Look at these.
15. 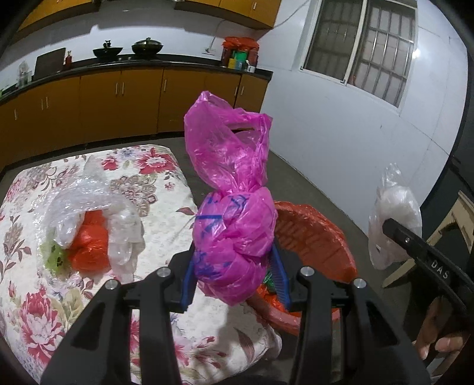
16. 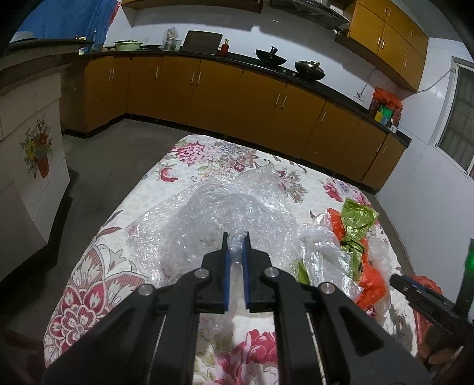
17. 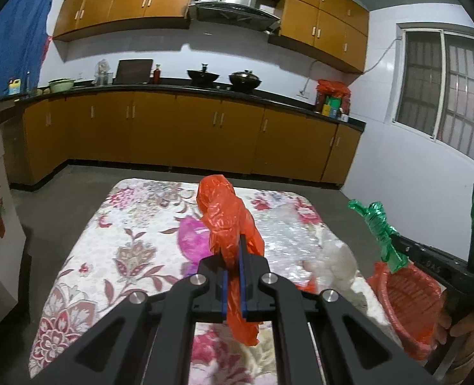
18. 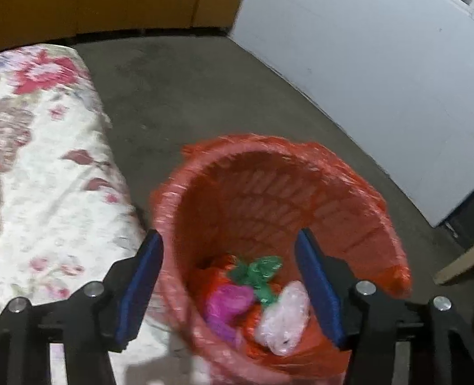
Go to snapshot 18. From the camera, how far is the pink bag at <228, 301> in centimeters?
39.5
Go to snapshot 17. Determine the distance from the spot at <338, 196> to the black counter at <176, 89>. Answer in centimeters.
193.5
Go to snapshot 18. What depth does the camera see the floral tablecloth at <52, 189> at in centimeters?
20.1
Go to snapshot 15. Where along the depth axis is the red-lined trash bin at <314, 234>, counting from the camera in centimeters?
41.3
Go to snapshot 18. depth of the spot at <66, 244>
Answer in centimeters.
17.9
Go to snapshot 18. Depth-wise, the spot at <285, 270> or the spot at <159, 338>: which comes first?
spot at <159, 338>
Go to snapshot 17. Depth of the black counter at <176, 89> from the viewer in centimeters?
138.2
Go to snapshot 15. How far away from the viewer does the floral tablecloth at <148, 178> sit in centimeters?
38.2
